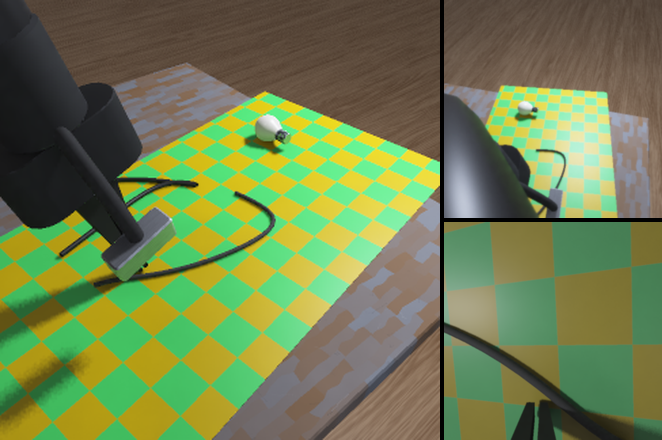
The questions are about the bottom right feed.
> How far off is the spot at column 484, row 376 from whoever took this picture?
Roughly 98 millimetres.
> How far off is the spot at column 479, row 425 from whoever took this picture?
Roughly 102 millimetres.
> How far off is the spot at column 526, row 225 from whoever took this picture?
Roughly 84 millimetres.
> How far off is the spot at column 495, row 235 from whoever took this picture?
Roughly 88 millimetres.
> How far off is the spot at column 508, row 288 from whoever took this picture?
Roughly 89 millimetres.
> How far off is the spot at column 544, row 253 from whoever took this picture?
Roughly 83 millimetres.
